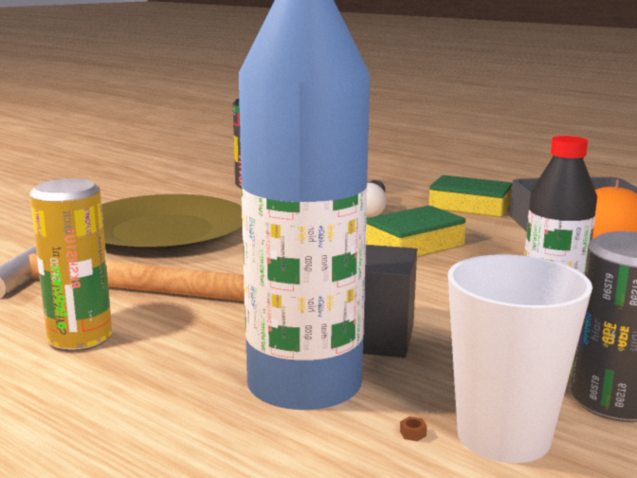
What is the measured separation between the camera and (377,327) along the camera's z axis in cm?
64.4

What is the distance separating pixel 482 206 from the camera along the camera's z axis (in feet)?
3.315

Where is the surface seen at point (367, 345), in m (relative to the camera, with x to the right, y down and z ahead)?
(0.040, 0.087, 0.651)

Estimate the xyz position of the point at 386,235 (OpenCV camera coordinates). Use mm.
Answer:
(73, -4, 865)

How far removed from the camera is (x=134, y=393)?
23.42 inches

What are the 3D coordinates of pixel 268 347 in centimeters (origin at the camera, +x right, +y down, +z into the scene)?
(-3.5, 7.7, 56.5)

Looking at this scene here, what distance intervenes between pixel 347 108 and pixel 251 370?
0.207 metres

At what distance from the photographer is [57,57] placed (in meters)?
2.598

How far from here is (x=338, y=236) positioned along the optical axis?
21.15 inches

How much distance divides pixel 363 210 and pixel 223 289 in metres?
0.234

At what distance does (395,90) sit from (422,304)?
1.314 metres

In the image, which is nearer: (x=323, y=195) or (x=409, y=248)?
(x=323, y=195)

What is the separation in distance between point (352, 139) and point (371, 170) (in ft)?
2.334

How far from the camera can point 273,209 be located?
0.529 meters

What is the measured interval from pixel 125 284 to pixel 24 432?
0.787 feet

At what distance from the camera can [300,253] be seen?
0.534 meters

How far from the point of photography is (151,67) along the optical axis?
236.8cm

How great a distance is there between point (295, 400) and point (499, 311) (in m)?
0.175

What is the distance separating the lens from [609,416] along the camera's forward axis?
55.7 centimetres
